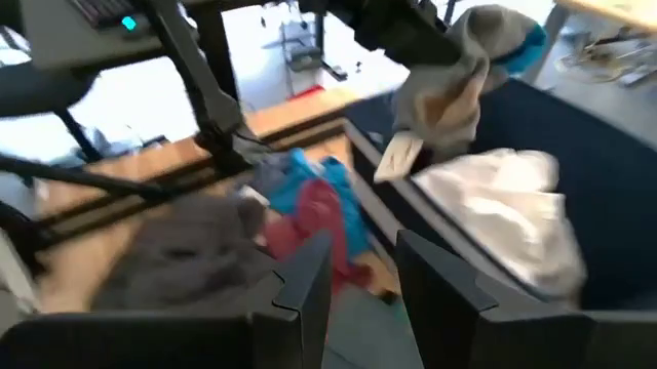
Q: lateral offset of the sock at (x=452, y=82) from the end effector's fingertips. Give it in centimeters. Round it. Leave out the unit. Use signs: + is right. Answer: 7
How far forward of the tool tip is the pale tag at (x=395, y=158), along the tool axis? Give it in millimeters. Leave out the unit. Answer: 160
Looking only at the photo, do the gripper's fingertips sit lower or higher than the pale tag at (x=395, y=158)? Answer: Lower
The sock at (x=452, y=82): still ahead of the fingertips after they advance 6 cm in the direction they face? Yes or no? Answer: Yes
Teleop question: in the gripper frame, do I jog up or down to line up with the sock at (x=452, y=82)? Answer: up
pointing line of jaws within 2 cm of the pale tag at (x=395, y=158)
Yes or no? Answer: No
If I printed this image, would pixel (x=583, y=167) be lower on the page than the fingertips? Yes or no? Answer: No
